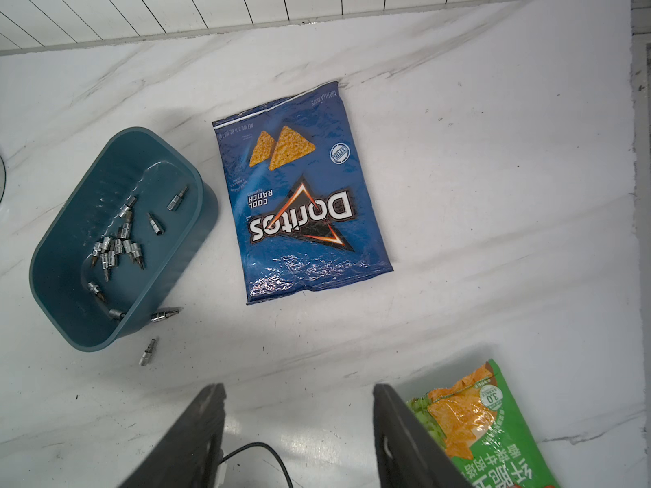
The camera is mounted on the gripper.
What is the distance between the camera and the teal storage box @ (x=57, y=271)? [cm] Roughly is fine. 33
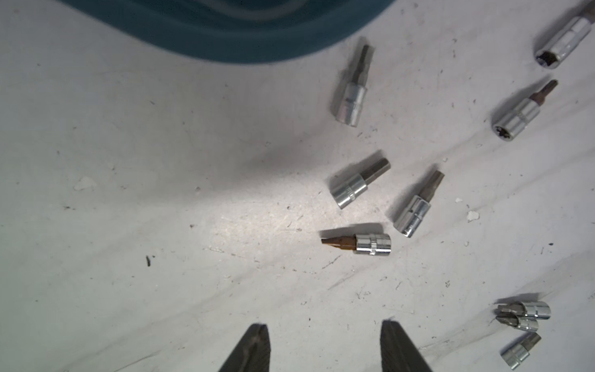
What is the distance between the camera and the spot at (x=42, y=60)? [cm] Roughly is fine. 11
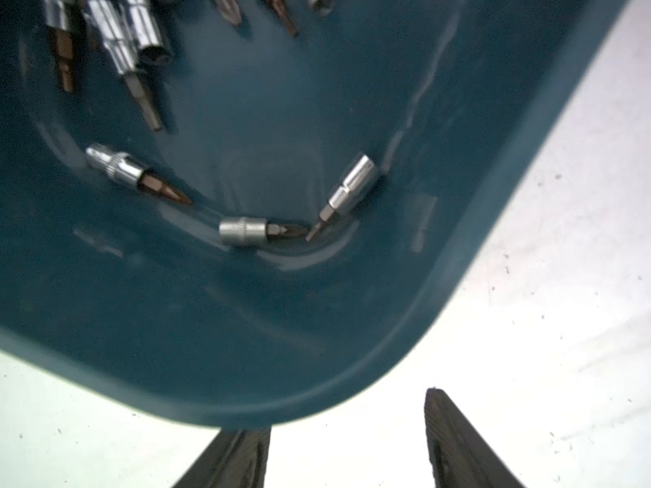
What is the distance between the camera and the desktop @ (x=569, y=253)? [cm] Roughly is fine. 10
